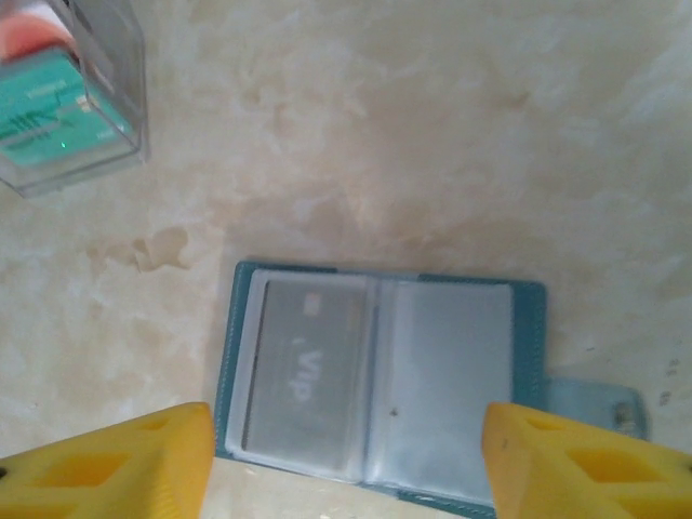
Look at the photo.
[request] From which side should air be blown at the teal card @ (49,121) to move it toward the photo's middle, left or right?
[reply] left
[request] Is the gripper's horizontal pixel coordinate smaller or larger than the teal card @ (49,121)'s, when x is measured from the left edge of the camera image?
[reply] larger
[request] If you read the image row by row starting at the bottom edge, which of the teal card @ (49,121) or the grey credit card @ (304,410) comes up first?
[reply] the grey credit card
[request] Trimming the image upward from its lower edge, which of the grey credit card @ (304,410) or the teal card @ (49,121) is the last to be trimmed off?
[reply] the teal card
